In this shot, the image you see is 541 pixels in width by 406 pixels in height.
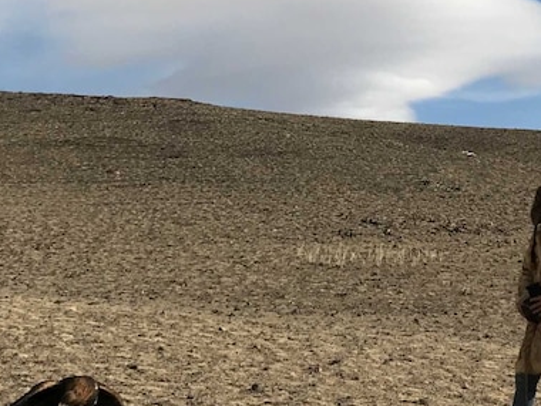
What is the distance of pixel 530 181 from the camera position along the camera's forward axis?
28.1 m

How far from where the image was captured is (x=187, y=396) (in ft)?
28.1

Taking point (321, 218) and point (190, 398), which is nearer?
point (190, 398)

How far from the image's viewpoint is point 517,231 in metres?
21.2

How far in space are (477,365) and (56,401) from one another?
511 cm

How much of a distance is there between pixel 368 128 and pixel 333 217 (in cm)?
2553

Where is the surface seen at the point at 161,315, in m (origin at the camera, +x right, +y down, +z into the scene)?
(-1.39, 1.46, 12.89)

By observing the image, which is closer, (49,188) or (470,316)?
(470,316)

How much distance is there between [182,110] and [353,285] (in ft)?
92.9

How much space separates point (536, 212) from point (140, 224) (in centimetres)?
1570

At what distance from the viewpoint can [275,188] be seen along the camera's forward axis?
26822 mm

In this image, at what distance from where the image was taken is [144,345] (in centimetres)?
1072

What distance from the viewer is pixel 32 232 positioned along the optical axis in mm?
20290

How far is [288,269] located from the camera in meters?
17.5

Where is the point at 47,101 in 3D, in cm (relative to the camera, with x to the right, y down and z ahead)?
(-1009, -464, 4592)

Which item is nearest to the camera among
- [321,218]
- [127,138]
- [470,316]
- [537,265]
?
[537,265]

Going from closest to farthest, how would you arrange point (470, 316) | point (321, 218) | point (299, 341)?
point (299, 341)
point (470, 316)
point (321, 218)

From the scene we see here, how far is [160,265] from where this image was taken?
17.6 metres

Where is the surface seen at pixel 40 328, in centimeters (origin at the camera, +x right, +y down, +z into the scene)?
(-254, 140, 1130)

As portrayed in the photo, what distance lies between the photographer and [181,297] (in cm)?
1502

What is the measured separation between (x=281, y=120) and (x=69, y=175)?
17.0 meters

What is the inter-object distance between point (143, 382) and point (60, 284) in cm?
708

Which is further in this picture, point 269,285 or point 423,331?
point 269,285
